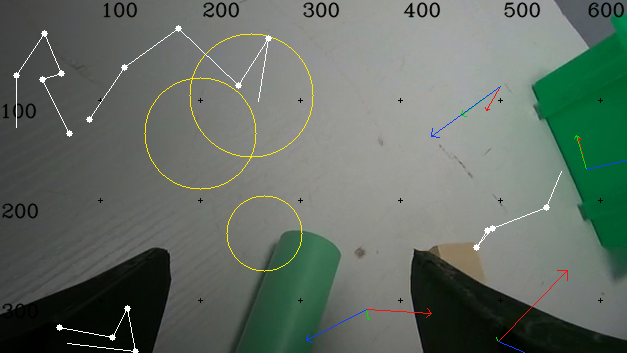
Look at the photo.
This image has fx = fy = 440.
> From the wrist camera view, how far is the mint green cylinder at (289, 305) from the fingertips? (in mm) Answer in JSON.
{"value_mm": 39}
